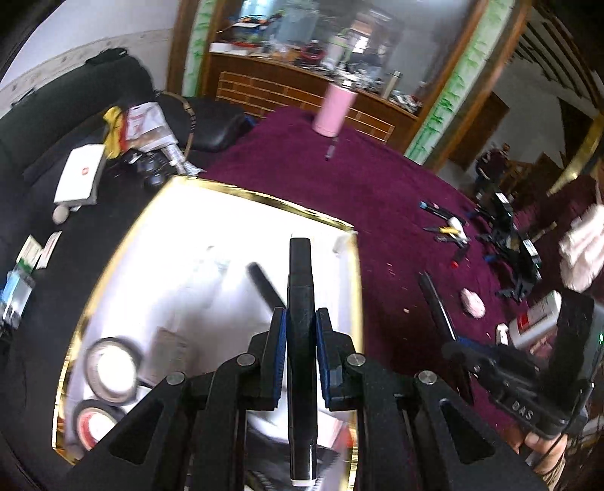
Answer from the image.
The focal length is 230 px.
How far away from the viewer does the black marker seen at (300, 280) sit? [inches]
approx. 5.0 inches
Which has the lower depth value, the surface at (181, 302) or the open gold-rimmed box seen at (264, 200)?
the surface at (181, 302)
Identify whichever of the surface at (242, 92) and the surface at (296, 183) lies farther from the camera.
the surface at (242, 92)
